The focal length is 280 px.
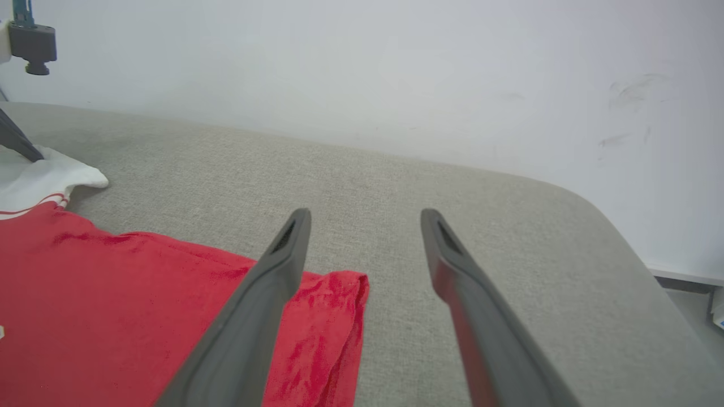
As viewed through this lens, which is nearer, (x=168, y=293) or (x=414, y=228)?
(x=168, y=293)

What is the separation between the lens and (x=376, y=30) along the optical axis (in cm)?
45.1

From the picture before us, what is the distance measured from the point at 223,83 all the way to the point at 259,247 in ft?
1.472

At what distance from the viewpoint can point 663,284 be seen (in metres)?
0.695

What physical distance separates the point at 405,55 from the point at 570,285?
407mm

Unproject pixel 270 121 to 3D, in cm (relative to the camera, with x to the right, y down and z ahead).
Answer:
(-18.6, -16.5, 57.6)

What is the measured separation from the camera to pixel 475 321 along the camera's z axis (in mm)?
67

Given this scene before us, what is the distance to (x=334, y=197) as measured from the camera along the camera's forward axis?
300mm

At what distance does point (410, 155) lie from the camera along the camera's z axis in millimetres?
575

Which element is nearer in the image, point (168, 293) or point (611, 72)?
point (168, 293)

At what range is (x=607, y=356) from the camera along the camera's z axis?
20.2 cm

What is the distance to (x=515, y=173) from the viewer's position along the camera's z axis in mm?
566

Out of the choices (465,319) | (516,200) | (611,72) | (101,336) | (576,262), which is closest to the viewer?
(465,319)

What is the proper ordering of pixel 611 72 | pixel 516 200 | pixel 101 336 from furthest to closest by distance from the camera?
pixel 611 72 → pixel 516 200 → pixel 101 336

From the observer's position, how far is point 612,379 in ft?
0.620

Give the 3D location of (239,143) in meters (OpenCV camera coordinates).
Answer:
(-0.168, -0.079, 0.386)

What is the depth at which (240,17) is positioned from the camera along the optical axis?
1.533 ft

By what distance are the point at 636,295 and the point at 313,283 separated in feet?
1.009

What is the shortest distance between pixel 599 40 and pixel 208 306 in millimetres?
615

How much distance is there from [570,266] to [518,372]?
10.96 inches

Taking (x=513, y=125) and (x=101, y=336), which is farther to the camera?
(x=513, y=125)

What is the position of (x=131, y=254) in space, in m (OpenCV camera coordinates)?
(-0.182, 0.043, 0.216)

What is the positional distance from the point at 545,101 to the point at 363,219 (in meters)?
0.423
